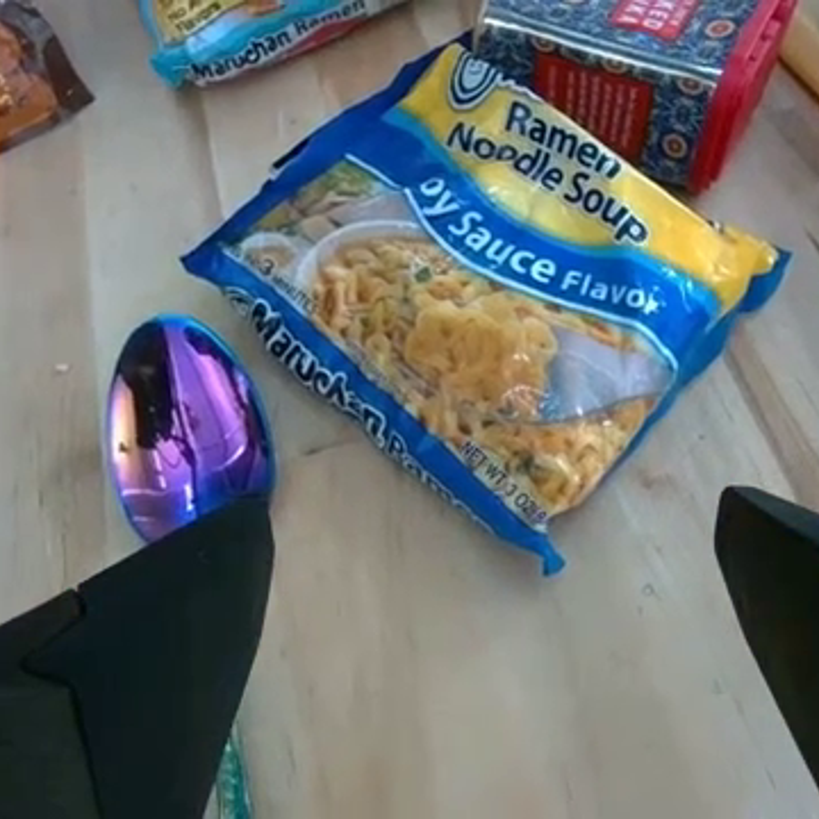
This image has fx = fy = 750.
Right now, the red box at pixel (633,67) is 16 cm from the gripper tips.
The purple spoon lies roughly 11 cm from the fingertips.
Ignoring sideways offset, the blue ramen packet is ahead of the fingertips along the approach axis by 9 cm.
Centering the claw on the blue ramen packet means moving it 0 cm to the left and 1 cm up.
